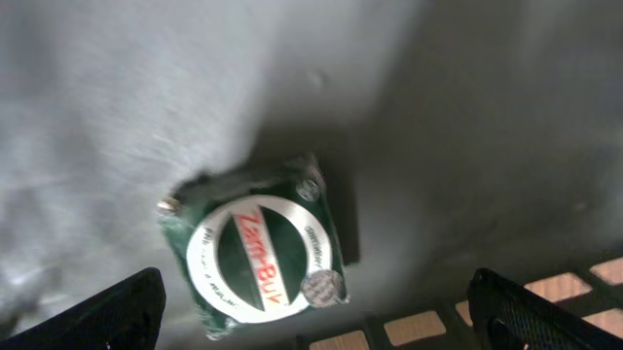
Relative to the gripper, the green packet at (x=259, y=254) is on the left.
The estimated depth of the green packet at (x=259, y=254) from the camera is 12.0cm.
